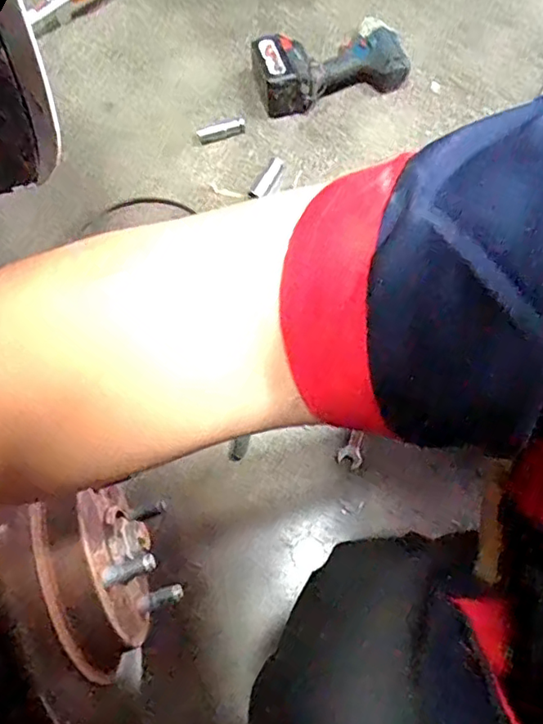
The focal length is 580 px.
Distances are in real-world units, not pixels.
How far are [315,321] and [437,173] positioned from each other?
0.06 meters

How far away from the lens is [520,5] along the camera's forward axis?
36.58 inches

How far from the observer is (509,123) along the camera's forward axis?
0.18 meters

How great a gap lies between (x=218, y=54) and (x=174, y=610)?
0.90 m

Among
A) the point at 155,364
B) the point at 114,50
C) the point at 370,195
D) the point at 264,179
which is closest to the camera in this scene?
the point at 370,195

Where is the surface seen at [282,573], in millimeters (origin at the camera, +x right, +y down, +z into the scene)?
(14, 268, 747)

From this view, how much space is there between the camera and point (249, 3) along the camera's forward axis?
1.04 metres

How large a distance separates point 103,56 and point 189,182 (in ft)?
1.03

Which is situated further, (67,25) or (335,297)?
(67,25)

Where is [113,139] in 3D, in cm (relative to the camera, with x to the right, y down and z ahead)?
(-26.6, -37.4, 95.8)

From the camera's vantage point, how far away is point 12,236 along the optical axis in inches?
35.87

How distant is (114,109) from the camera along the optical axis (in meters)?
0.98

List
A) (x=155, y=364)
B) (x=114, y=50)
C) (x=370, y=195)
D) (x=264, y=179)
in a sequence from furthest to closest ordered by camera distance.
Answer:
(x=114, y=50) → (x=264, y=179) → (x=155, y=364) → (x=370, y=195)

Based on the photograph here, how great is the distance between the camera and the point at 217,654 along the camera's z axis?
2.426 feet

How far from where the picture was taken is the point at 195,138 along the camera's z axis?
0.95 metres

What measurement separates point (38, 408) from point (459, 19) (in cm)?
109.0

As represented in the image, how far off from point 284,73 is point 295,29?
20.0 cm

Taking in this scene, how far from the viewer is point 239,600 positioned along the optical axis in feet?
2.47

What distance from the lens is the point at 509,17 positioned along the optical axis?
953 mm

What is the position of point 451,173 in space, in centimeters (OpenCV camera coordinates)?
(5.5, -5.8, 17.5)

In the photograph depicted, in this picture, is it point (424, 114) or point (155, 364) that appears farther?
point (424, 114)

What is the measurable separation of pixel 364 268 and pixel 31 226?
34.18 inches
